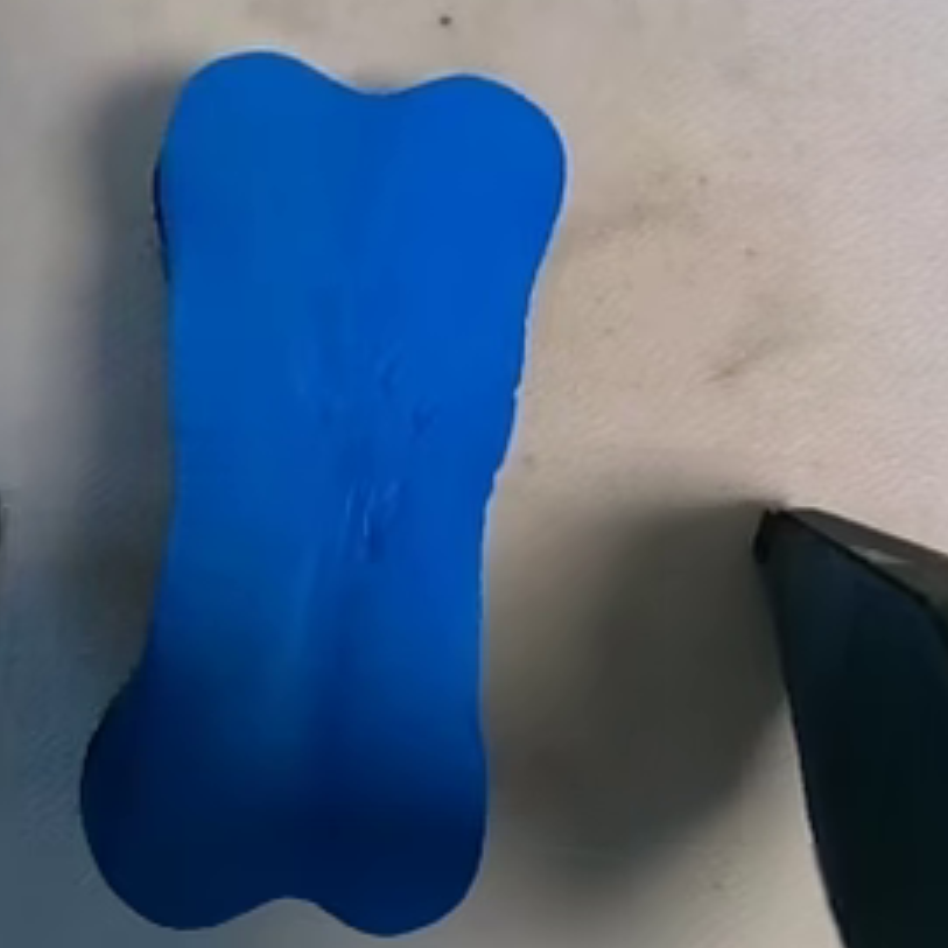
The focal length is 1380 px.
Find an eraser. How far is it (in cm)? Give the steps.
Location: (337, 540)
Opposite edges: (273, 901), (371, 92)
Span in pixels = √((371 - 273)² + (901 - 92)²) = 815 px
Real span ≈ 6.7 cm
Depth = focal length · real span / span in pixels = 1380 · 6.7 / 815 = 11.3 cm
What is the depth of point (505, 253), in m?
0.115
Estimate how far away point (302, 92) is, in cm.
11.5
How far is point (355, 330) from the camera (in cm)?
11.3
